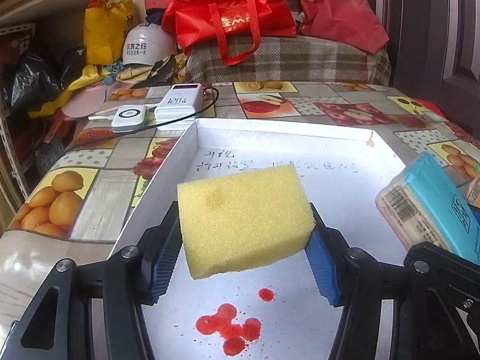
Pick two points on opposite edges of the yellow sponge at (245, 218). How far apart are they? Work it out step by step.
Real span ~ 4.3 cm
Edge pixels: (236, 172), (255, 268)
Span in pixels = sqrt((255 - 236)**2 + (268 - 172)**2) = 98 px
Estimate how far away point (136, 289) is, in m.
0.062
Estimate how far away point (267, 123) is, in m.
0.298
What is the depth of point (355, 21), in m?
0.636
